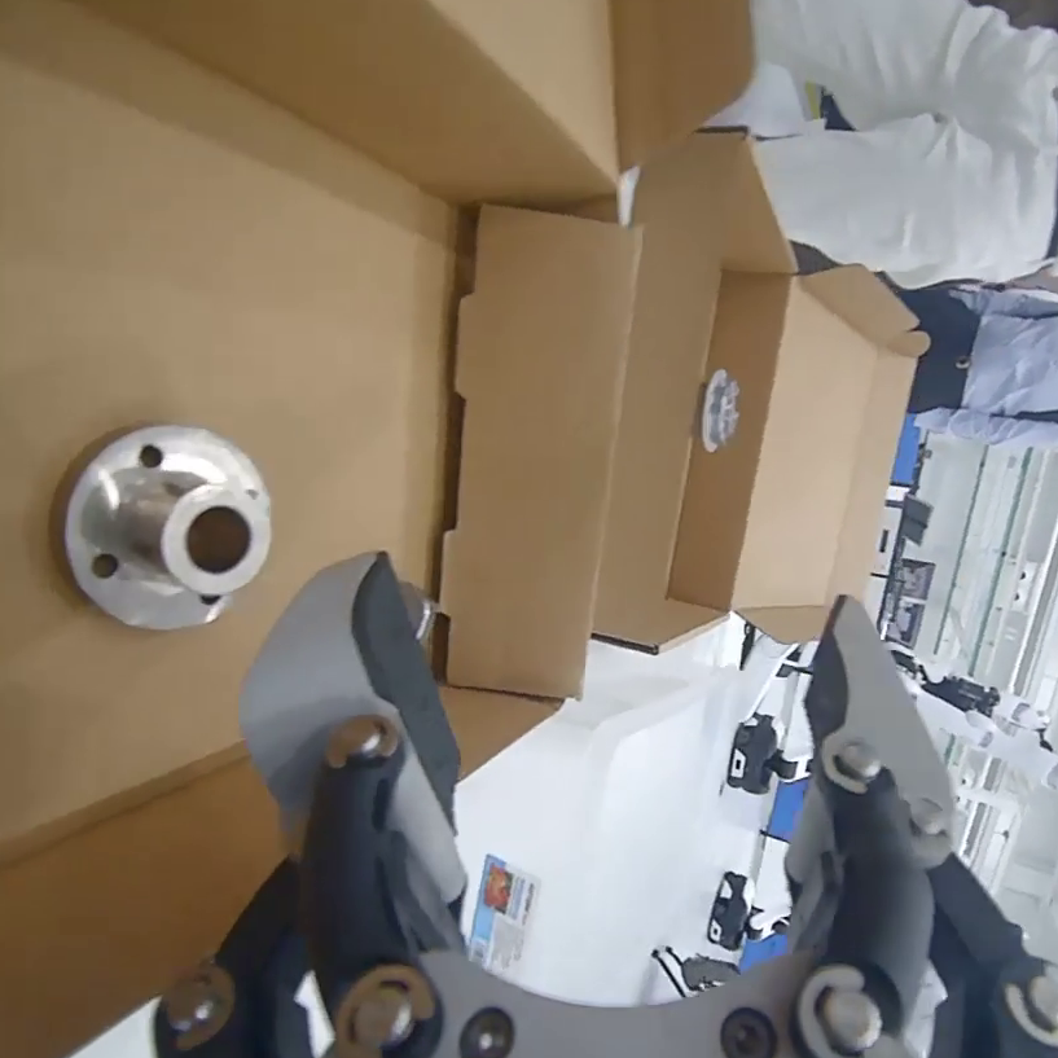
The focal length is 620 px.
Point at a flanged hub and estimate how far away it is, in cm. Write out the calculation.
Pixel: (163, 525)
Endpoints: (90, 603), (239, 448)
Apparent size = √((239 - 90)² + (603 - 448)²) = 215 px
Real size ≈ 5.7 cm
Depth = focal length · real size / apparent size = 620 · 5.7 / 215 = 16.4 cm
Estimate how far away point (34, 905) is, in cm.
14.2
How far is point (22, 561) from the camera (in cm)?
14.0
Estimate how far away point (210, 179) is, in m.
0.16
